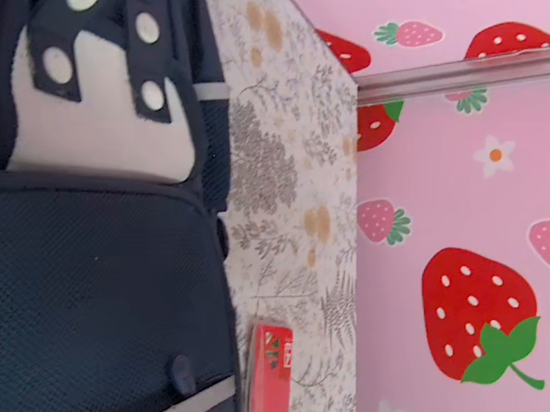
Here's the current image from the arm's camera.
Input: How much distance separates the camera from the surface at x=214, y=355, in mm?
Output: approx. 314 mm
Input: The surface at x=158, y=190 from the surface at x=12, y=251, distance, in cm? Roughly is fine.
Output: approx. 9 cm
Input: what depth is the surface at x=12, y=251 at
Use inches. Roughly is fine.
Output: approx. 9 in
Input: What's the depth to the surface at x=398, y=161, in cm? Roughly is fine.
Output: approx. 87 cm
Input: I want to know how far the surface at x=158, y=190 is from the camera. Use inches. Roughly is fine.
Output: approx. 12 in
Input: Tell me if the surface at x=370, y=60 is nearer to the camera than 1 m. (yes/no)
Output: yes
